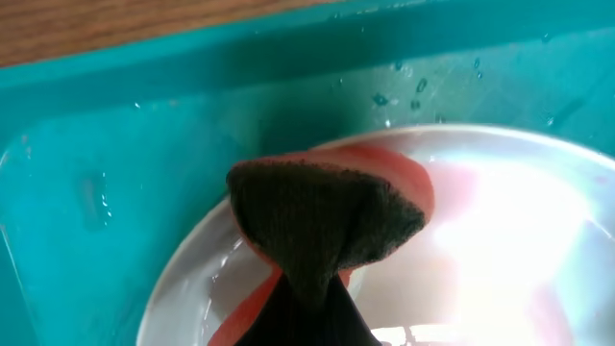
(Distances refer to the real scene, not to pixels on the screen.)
> How far do you reckon the point at (104, 127) is from the point at (358, 26)? Round it.
I'd say 0.09 m.
> How far do you reckon the point at (533, 210) is from the point at (580, 45)? Round it.
I'd say 0.05 m.
> How far do you reckon the point at (436, 91) is from the point at (32, 224)? Round it.
I'd say 0.15 m.
> Compute the depth of the point at (164, 330) in camera coordinates. Round it.
Approximately 0.12 m.
> Along the viewing direction, how far away is the point at (358, 26)? Round it.
The depth is 0.09 m.
> Given the point at (32, 224) and the point at (580, 45), return the one farther from the camera.
The point at (32, 224) is farther.
> 0.06 m: is the point at (104, 127) farther than that from the camera? Answer yes or no.
Yes.
> Checking: how far is the point at (533, 210) from my camera right now? Round it.
The depth is 0.10 m.
